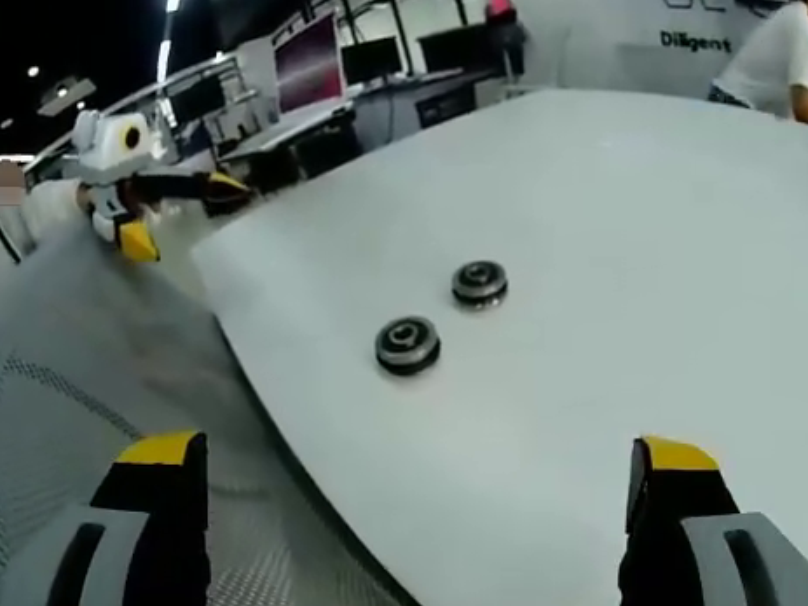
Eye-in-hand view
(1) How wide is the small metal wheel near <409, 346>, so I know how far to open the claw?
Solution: I'd estimate 4.1 centimetres.
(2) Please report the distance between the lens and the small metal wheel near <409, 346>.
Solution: That's 23.0 centimetres.
